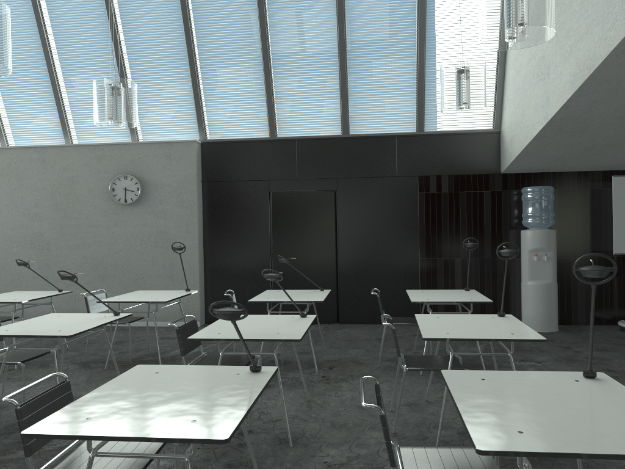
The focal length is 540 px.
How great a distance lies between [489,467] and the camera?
2038 millimetres

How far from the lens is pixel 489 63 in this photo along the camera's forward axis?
6846 mm

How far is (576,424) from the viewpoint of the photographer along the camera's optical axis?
69.9 inches

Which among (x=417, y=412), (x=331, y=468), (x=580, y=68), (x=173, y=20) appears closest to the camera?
(x=331, y=468)

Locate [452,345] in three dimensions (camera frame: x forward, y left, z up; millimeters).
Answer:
(5947, -1539, -1217)

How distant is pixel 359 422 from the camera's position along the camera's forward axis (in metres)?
3.65

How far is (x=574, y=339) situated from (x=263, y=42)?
5217 mm

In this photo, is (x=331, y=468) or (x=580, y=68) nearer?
(x=331, y=468)

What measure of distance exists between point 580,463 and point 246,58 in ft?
20.2

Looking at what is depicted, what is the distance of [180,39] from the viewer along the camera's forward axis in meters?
7.11

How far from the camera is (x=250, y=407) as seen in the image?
201 centimetres

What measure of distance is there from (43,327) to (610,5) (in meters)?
4.55

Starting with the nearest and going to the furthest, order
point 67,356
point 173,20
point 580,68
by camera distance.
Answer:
point 580,68 < point 67,356 < point 173,20

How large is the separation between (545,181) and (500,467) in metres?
4.90

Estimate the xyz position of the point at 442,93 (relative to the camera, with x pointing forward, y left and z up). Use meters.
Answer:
(4.38, -1.05, 1.14)

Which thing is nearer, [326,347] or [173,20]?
[326,347]

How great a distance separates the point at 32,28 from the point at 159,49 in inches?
68.9

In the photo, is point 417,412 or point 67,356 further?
point 67,356

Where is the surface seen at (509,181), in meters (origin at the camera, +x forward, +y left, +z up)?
(7.04, -2.56, 0.69)

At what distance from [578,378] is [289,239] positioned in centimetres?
517

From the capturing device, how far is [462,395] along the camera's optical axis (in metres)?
2.10

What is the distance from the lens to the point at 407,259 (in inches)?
284

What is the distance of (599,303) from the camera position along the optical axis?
22.8 feet
